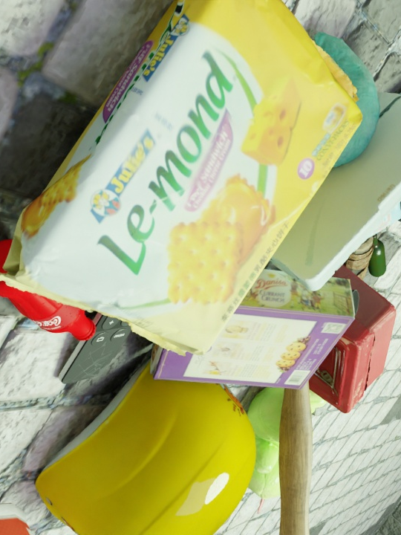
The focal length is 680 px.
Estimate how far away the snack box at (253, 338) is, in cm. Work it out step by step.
Opposite edges: (154, 377), (349, 282)
Physical size ≈ 19.0 cm
Size in the image = √((349 − 154)² + (377 − 282)²) = 217 px
Depth = focal length × physical size / size in the image = 680 × 19.0 / 217 = 59.5 cm
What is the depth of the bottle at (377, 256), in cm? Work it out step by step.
Opposite edges: (376, 236), (376, 277)
Physical size ≈ 5.4 cm
Size in the image = 277 − 236 = 41 px
Depth = focal length × physical size / size in the image = 680 × 5.4 / 41 = 89.6 cm
